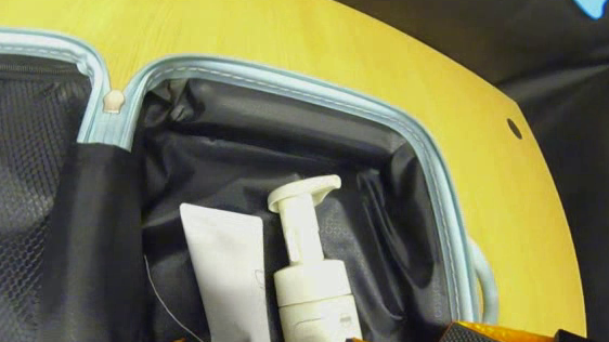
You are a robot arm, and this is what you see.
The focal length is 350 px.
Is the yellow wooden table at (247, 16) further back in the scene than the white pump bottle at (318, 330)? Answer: yep
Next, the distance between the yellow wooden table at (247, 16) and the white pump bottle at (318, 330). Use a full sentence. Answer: The estimated distance from the white pump bottle at (318, 330) to the yellow wooden table at (247, 16) is 37.2 cm.
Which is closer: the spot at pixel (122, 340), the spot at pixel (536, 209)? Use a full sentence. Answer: Between the spot at pixel (122, 340) and the spot at pixel (536, 209), the one closer to the camera is the spot at pixel (122, 340).
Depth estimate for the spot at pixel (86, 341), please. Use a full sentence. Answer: The depth of the spot at pixel (86, 341) is 9.4 cm.
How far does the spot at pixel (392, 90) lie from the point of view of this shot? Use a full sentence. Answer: The distance between the camera and the spot at pixel (392, 90) comes out to 42.4 cm.
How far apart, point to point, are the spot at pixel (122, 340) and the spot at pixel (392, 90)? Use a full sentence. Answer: In the real scene, the spot at pixel (122, 340) and the spot at pixel (392, 90) are separated by 41.3 cm, point to point.
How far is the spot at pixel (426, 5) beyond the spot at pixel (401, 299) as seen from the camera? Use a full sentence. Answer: Compared with the spot at pixel (401, 299), the spot at pixel (426, 5) is farther from the lens by 27.3 cm.
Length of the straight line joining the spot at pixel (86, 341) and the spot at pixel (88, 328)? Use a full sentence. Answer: The direct distance between the spot at pixel (86, 341) and the spot at pixel (88, 328) works out to 0.6 cm.
